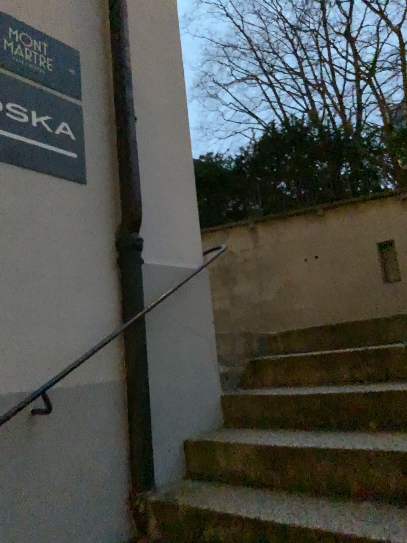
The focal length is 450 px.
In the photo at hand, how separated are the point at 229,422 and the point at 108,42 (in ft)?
7.04

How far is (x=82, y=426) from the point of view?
6.16 ft

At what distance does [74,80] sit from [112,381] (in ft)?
4.76

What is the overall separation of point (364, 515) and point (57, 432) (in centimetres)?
114

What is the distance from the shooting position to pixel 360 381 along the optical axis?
87.1 inches

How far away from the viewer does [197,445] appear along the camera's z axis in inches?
85.4

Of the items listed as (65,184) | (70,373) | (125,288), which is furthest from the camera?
(125,288)

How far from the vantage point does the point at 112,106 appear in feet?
7.82

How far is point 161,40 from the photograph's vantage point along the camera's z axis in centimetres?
281

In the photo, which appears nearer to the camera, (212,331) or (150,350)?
(150,350)

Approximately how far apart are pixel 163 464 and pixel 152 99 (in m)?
1.97

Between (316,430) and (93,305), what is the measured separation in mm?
1150

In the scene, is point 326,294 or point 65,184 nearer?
point 65,184

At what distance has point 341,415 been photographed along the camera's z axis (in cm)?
201

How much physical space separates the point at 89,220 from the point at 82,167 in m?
0.26

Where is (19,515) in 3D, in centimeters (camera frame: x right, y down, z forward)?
(-65, 89, 161)

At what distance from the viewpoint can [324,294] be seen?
9.22 ft

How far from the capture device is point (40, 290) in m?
1.84

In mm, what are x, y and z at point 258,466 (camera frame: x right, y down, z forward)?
(237, 850, 1922)

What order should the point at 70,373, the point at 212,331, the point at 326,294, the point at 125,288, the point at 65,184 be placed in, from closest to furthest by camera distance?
the point at 70,373
the point at 65,184
the point at 125,288
the point at 212,331
the point at 326,294

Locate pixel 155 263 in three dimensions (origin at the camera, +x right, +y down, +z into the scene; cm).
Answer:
(-25, -1, 235)

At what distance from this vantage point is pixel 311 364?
2.56 metres
